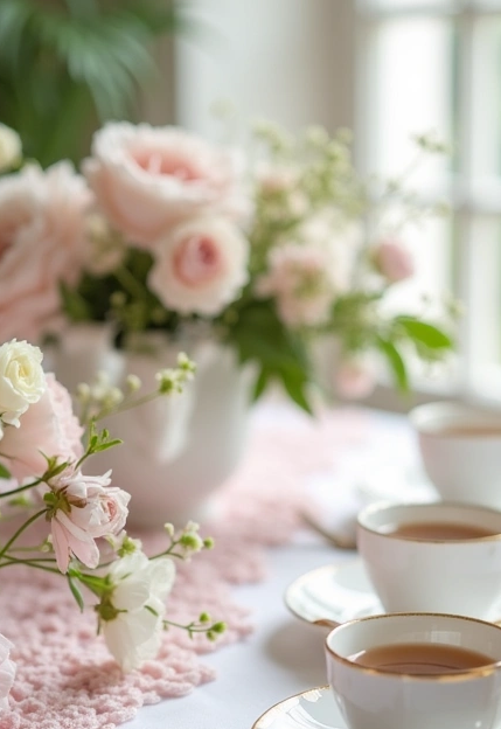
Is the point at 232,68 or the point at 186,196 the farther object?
the point at 232,68

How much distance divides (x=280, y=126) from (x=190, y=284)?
150 cm

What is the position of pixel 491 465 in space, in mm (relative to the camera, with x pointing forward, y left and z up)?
(1233, -235, -99)

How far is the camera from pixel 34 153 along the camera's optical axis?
2582 mm

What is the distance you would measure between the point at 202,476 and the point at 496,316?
49.7 inches

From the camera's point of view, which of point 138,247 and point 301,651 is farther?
point 138,247

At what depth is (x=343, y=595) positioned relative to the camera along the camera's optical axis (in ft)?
3.53

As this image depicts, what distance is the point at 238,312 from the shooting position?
4.34 ft

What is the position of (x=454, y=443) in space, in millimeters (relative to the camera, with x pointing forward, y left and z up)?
(1228, -198, -77)

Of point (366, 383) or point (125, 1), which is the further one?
point (125, 1)

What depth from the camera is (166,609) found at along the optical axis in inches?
41.9

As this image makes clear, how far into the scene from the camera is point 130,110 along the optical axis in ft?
9.11

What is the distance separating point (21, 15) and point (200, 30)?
1.15 ft

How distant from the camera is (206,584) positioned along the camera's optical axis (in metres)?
1.14

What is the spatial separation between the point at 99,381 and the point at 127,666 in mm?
343

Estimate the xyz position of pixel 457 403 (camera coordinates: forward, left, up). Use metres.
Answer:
(2.43, -0.40, -0.08)

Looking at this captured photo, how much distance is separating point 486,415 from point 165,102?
4.85 ft

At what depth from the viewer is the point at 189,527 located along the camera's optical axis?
0.90 meters

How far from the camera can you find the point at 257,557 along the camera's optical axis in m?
1.22

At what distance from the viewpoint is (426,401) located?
8.24ft

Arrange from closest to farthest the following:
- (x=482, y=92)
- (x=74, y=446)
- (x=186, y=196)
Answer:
1. (x=74, y=446)
2. (x=186, y=196)
3. (x=482, y=92)

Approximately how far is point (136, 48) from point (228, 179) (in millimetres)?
1261

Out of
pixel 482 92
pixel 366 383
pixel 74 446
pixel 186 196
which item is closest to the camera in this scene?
pixel 74 446
